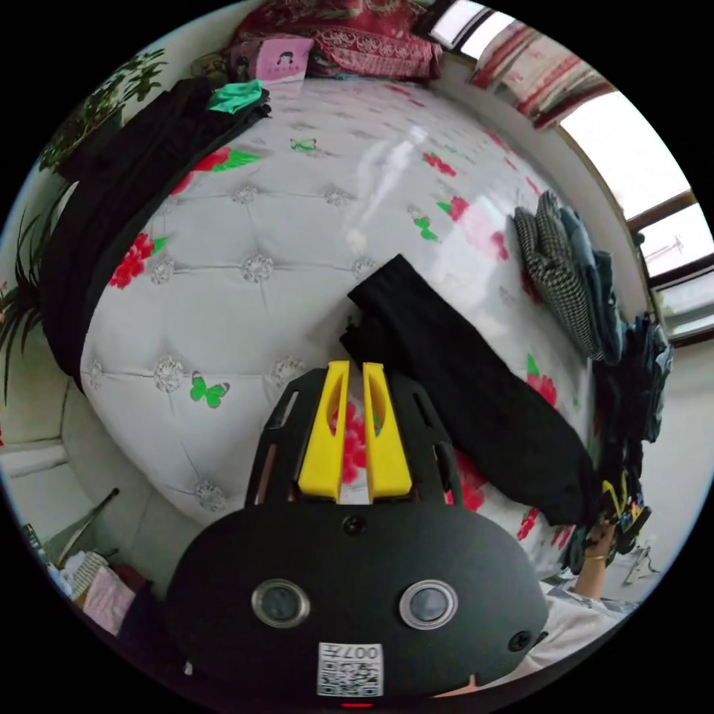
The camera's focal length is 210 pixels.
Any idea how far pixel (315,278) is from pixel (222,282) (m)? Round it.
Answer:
0.10 metres
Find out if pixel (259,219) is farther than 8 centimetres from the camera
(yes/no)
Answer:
yes
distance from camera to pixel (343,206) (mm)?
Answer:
220 millimetres
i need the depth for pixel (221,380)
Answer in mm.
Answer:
164 millimetres
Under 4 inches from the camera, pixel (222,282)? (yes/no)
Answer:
no
